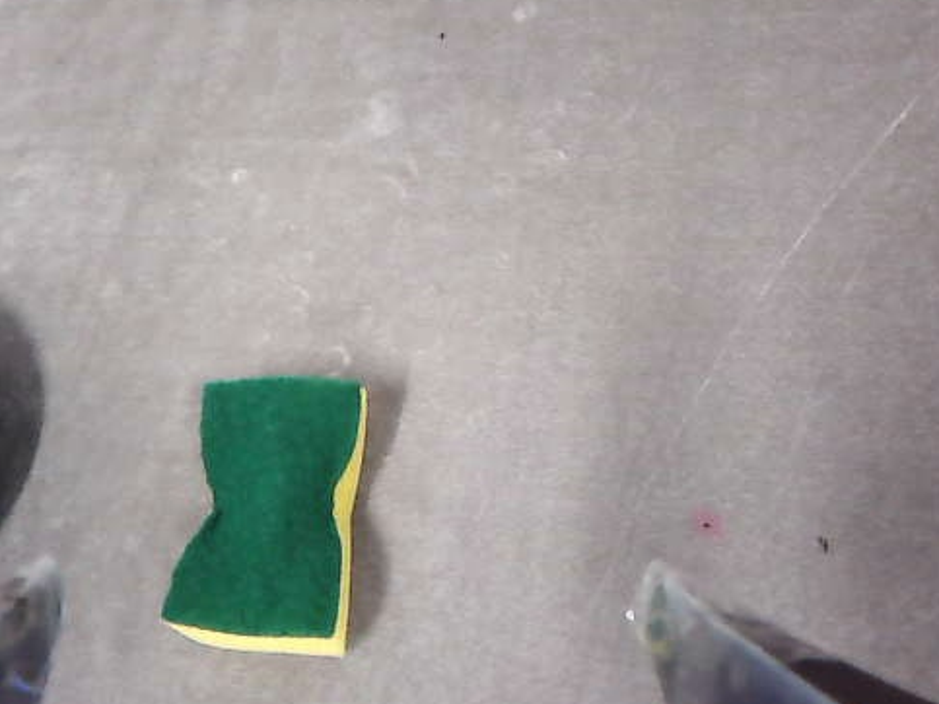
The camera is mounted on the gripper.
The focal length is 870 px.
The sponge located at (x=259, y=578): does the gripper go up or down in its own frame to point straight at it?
Down
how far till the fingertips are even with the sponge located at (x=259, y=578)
15.6 centimetres
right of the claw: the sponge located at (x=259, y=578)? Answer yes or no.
No
